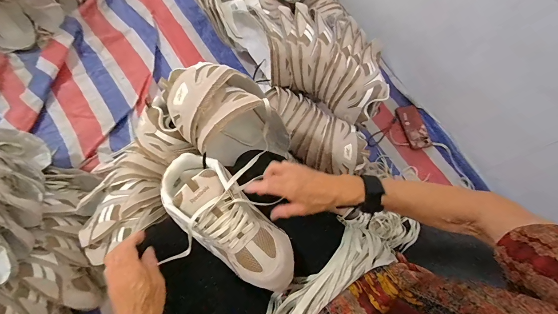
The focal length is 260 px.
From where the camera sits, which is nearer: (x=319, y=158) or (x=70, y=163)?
(x=319, y=158)

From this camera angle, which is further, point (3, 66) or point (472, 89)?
point (3, 66)

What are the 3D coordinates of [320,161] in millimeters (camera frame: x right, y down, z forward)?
(109, 12, 667)

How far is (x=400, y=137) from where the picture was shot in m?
0.868

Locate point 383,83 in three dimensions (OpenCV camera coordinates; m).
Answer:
(0.247, -0.174, 0.609)

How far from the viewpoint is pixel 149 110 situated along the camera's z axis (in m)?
0.480

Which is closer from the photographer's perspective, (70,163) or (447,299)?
(447,299)

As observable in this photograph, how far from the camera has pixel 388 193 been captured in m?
0.361

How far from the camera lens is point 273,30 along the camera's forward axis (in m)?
0.675

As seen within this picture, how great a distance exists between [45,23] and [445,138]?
1.459m

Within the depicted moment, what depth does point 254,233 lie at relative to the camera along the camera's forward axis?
401 millimetres

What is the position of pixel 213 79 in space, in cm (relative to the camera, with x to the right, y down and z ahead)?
(-10.7, -12.7, 42.2)

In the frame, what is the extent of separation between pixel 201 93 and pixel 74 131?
67.5 centimetres

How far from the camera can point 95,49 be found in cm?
92.9

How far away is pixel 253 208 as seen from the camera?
435 millimetres

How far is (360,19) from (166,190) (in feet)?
3.228

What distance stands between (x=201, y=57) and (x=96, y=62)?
36.4cm

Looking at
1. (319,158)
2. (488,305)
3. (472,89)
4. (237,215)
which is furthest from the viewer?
(472,89)

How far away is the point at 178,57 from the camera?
93.6cm

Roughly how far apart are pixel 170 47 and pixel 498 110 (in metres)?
1.072

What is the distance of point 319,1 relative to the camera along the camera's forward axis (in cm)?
87.5

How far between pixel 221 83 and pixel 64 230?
0.546m

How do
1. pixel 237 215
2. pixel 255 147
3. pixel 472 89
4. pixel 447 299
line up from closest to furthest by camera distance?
pixel 447 299 < pixel 237 215 < pixel 255 147 < pixel 472 89
